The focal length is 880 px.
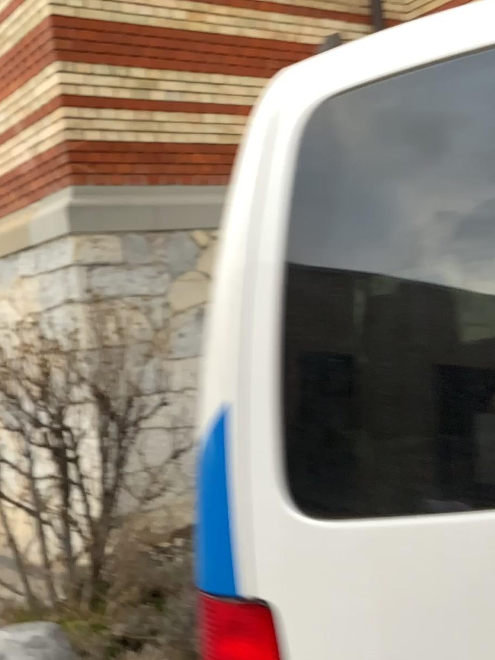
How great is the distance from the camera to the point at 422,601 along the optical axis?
1046 mm

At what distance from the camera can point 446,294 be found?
1075mm

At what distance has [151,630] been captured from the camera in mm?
3737

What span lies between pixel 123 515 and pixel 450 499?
11.0 ft

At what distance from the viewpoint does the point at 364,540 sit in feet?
3.53

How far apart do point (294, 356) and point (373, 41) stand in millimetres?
451

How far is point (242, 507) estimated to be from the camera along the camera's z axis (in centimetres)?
116

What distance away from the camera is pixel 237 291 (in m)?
1.21

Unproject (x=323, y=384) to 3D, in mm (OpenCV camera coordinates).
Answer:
(98, 70, 1128)

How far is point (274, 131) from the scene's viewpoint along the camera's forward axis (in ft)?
4.04

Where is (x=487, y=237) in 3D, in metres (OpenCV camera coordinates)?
(0.30, -0.11, 1.08)

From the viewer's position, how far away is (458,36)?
1.15m

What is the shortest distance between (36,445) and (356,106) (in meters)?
2.84

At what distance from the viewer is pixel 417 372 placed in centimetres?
108

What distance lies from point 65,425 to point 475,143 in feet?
9.51

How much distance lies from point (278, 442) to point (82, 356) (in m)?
2.72

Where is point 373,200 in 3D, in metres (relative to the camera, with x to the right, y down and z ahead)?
(0.16, -0.17, 1.14)
